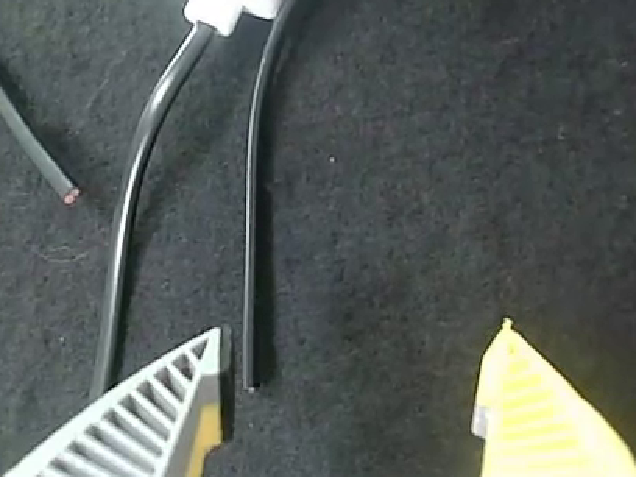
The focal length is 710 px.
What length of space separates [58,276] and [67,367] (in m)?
0.022

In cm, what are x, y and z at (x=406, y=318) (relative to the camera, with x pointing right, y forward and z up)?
(1.7, 14.2, -1.6)

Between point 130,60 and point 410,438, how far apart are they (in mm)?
108

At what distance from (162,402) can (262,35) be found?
90 mm

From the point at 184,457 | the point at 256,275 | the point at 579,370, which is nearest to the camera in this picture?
the point at 184,457

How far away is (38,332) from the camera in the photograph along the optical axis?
16.6 centimetres

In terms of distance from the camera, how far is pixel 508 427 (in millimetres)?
98

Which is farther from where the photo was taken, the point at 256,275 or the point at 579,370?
the point at 256,275

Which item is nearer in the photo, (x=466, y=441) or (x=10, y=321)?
(x=466, y=441)

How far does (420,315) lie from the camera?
0.141 metres

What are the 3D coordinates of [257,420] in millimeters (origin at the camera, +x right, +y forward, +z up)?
(-12, 147, -38)

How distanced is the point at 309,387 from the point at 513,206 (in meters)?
0.054

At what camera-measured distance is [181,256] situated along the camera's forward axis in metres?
0.158

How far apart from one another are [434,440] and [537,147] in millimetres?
59

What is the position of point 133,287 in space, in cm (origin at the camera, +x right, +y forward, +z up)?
(-4.2, 16.0, -1.1)

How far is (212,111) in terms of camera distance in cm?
16.1

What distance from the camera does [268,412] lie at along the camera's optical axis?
0.481 feet

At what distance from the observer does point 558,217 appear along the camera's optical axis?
13.7cm

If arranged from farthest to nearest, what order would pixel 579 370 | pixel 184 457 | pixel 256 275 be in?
pixel 256 275
pixel 579 370
pixel 184 457

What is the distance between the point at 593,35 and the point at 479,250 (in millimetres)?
46

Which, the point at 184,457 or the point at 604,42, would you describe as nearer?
the point at 184,457

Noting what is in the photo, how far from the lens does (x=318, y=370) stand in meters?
0.145

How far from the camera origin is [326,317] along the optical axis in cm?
14.6
